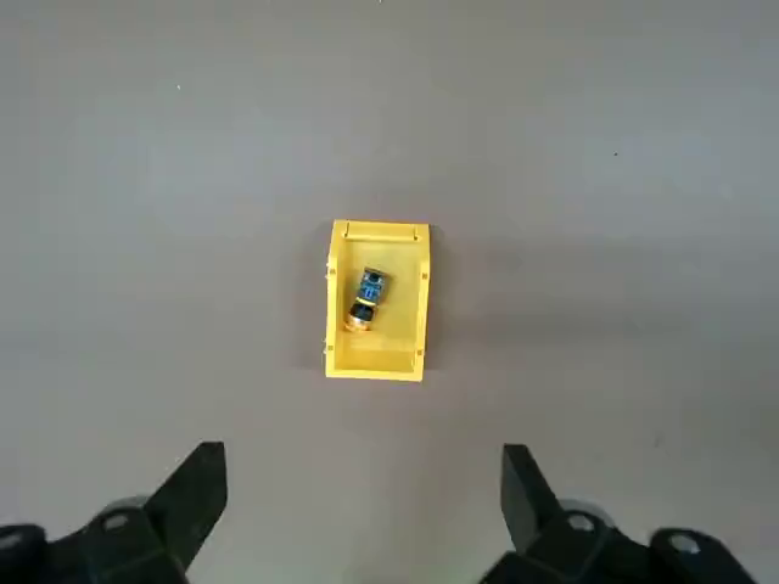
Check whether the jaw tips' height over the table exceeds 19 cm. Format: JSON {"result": true}
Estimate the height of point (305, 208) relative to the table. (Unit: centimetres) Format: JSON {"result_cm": 0.0}
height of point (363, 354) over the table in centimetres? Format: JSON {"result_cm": 2.3}
